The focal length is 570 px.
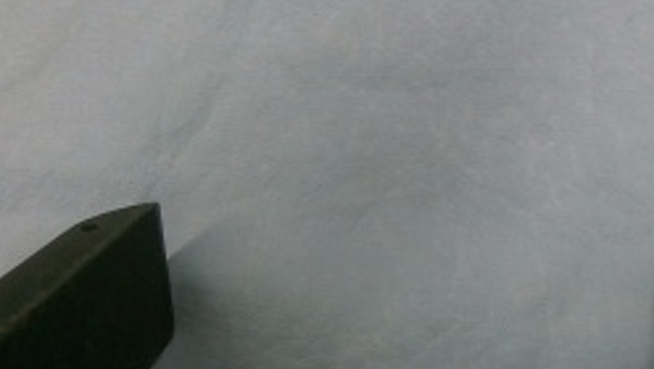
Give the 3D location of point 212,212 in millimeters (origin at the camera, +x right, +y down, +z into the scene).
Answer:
(-23, 6, 119)

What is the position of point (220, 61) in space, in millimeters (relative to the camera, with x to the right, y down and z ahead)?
(-22, -26, 126)

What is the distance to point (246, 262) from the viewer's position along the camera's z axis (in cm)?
11.5

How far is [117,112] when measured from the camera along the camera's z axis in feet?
0.41

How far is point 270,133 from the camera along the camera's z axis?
0.396 ft

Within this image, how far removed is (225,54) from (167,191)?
1.25 inches

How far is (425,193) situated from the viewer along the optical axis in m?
0.12

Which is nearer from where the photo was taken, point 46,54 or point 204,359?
point 204,359

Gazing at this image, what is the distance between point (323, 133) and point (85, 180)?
5.0 cm

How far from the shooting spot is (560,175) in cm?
11.4

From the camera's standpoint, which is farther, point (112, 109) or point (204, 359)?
point (112, 109)

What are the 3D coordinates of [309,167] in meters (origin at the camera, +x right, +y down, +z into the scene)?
(-0.003, -0.004, 0.118)

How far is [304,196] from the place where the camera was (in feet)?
0.39

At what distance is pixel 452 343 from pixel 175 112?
0.07 m

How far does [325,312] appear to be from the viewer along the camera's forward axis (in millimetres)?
111

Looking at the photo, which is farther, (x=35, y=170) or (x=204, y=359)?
(x=35, y=170)

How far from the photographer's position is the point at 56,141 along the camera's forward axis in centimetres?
12.6

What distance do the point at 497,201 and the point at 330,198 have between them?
0.112ft

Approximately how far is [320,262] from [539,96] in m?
0.06

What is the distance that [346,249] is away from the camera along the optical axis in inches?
4.51
